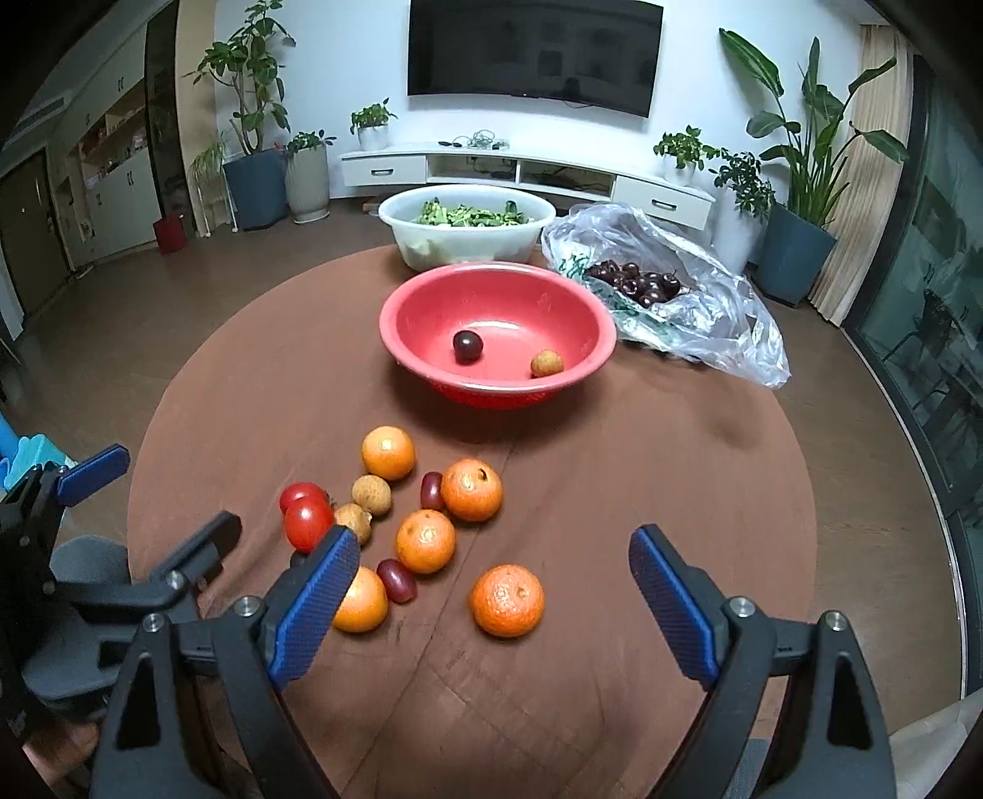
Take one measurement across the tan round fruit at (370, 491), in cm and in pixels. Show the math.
Actual span ≈ 2.8 cm
Opposite edges: (355, 480), (391, 507)
Span in pixels = sqrt((391 - 355)^2 + (507 - 480)^2) = 45 px
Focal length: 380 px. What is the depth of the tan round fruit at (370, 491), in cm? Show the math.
Depth = focal length * actual span / span in pixels = 380 * 2.8 / 45 = 23.6 cm
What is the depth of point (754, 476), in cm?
27.5
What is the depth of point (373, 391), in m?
0.312
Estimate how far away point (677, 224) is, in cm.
174.0
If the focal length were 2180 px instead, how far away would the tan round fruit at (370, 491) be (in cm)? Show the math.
Depth = focal length * actual span / span in pixels = 2180 * 2.8 / 45 = 135.6 cm
